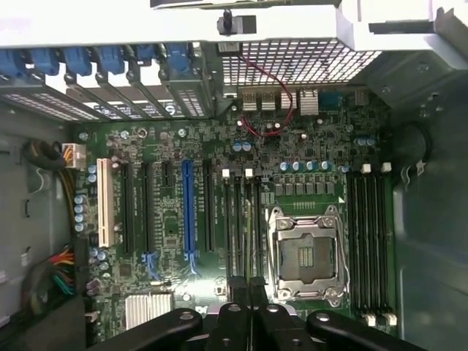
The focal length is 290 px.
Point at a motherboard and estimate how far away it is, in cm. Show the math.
Position in the image: (189, 204)
Endpoints: (75, 222), (391, 210)
Apparent span = sqrt((391 - 75)**2 + (222 - 210)**2) = 316 px
Actual span ~ 31.8 cm
Depth = focal length * actual span / apparent span = 290 * 31.8 / 316 = 29.2 cm
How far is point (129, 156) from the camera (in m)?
0.293
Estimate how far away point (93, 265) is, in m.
0.289
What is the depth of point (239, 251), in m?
0.289
